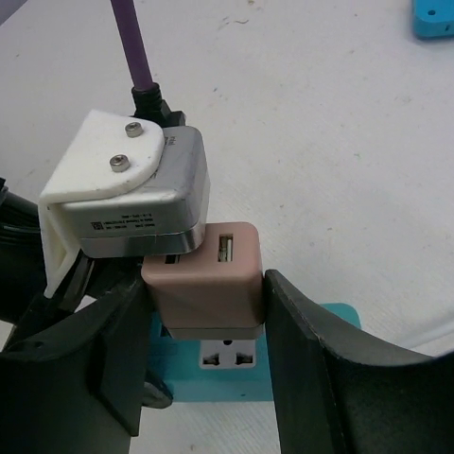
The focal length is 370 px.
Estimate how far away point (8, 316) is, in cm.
16.4
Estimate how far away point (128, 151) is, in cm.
11.4
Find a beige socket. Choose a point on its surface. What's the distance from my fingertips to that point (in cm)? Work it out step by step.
Where the fingertips would meet: pixel (208, 277), depth ≈ 14.9 cm
Beige socket: pixel (207, 298), depth ≈ 12.9 cm
Forward = object depth - fingertip depth = 12.9 - 14.9 = -2.0 cm
Right of the fingertips ≈ 0.0 cm
Down from the fingertips ≈ 0.5 cm
Total distance = √(forward² + right² + down²) = √((-2.0)² + 0.0² + 0.5²) = 2.1 cm
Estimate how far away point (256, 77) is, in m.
0.372
